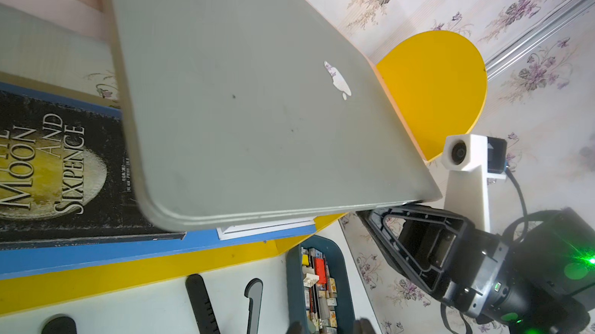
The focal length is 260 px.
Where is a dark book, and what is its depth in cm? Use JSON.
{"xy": [51, 173], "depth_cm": 25.6}
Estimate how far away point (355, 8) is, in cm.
42.9
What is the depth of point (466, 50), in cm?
39.2
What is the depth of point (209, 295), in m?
0.465
